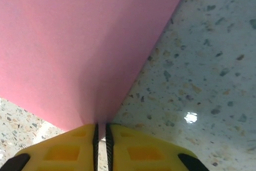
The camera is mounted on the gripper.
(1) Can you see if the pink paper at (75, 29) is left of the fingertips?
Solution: Yep
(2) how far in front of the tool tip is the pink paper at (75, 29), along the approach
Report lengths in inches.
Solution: That'd be 0.3 inches.
